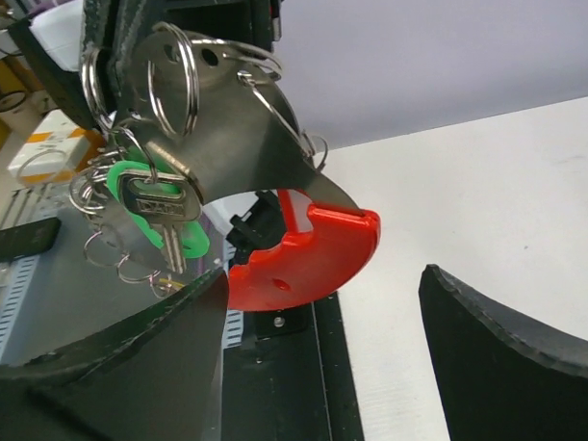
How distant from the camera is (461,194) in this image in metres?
0.638

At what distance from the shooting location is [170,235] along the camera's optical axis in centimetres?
13.4

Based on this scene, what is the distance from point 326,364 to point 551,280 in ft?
1.027

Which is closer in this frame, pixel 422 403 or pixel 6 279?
pixel 422 403

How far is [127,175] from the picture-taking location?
4.70 inches

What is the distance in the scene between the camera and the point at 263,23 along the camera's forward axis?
0.174 m

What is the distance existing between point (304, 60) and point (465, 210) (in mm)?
362

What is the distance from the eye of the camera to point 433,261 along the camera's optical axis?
57.2cm

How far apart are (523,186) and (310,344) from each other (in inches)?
16.08

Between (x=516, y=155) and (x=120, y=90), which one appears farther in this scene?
(x=516, y=155)

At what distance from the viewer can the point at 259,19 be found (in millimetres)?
172

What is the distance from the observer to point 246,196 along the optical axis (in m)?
0.521

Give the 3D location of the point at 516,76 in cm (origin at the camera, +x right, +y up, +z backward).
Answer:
(41.6, 26.9, -74.4)

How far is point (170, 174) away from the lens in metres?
0.118

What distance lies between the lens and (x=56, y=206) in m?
0.832

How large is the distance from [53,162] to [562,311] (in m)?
1.222

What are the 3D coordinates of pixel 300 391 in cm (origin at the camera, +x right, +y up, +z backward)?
(0.9, -20.7, -49.9)

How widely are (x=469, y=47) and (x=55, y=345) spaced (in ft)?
2.667

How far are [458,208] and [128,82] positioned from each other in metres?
0.587

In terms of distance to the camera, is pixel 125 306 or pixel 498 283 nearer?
pixel 498 283

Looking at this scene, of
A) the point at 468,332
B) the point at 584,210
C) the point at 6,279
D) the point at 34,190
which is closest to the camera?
the point at 468,332

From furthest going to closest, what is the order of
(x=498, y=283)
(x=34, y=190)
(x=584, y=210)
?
(x=34, y=190), (x=584, y=210), (x=498, y=283)

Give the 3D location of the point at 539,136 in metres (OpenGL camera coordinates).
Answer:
(0.422, 0.145, -0.681)
